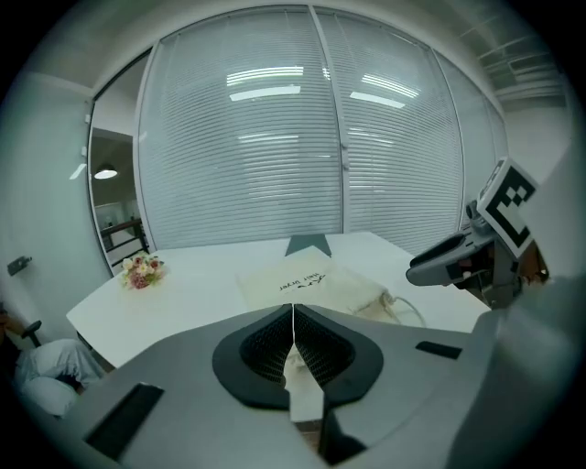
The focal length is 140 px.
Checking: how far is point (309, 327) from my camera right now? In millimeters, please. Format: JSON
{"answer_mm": 83}
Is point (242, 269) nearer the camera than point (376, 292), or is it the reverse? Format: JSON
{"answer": "point (376, 292)"}
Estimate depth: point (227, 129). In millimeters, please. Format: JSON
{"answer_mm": 506}
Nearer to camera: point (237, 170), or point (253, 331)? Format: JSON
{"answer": "point (253, 331)"}
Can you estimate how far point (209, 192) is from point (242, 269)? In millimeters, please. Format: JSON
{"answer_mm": 432}
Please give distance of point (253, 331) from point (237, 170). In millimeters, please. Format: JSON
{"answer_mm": 651}
